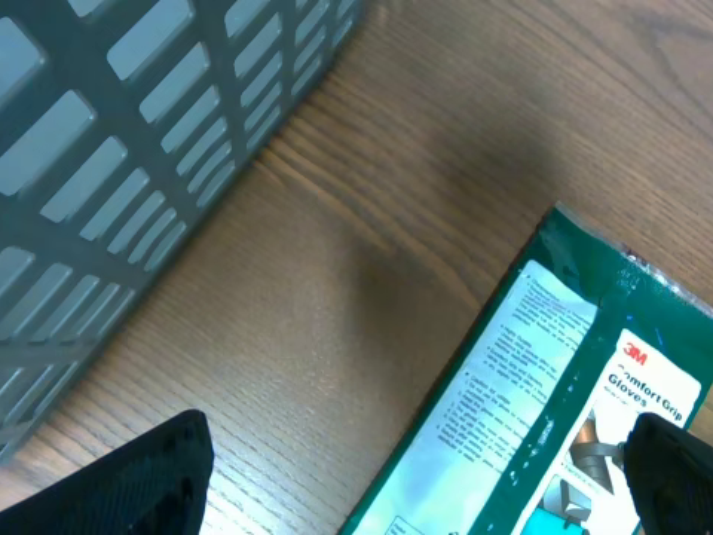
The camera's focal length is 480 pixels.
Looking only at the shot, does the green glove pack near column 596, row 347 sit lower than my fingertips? no
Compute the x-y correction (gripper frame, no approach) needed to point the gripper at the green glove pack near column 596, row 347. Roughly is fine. 4 in to the right and 4 in down
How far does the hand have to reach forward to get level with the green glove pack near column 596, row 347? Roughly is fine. 6 in
